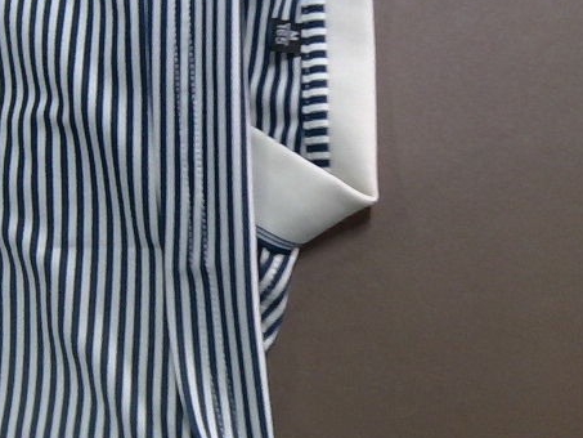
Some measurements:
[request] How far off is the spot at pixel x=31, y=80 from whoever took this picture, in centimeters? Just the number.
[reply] 26.4
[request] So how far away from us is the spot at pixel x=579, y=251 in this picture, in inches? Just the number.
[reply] 9.5
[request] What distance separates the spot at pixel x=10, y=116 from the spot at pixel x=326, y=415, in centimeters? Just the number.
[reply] 18.8
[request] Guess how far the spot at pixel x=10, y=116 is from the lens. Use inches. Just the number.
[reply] 10.5
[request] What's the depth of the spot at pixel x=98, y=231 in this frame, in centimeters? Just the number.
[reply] 25.9
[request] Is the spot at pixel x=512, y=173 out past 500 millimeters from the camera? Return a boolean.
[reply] False
